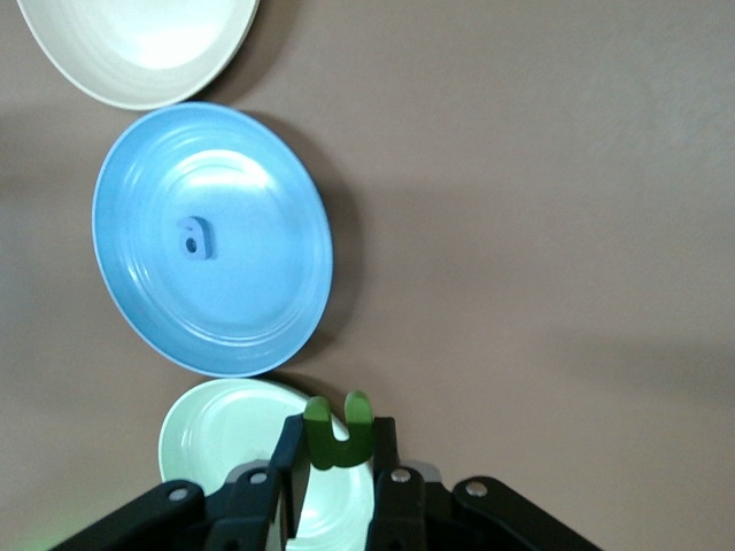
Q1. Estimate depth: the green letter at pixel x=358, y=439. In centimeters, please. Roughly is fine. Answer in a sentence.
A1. It's roughly 15 centimeters from the lens.

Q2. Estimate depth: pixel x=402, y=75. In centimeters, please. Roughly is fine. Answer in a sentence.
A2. It's roughly 28 centimeters from the lens.

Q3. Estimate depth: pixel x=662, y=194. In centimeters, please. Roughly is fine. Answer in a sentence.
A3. It's roughly 25 centimeters from the lens.

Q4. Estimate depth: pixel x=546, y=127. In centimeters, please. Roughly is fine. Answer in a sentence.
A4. It's roughly 26 centimeters from the lens.

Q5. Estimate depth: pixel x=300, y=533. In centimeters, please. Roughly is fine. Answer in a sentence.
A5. It's roughly 38 centimeters from the lens.

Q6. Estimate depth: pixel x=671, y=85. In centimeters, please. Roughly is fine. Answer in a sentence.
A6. It's roughly 24 centimeters from the lens.

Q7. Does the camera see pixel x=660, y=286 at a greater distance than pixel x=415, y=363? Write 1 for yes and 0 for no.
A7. 0

